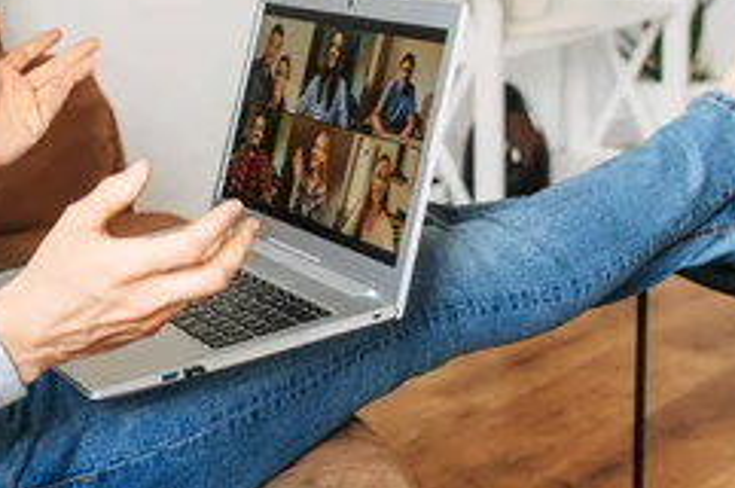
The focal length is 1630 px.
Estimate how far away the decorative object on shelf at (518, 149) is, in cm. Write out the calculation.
Opposite edges: (509, 82), (509, 197)
Real size ≈ 24.3 cm
Size in pixels = 197 − 82 = 115 px
Depth = focal length × real size ÷ size in pixels = 1630 × 24.3 ÷ 115 = 344.4 cm
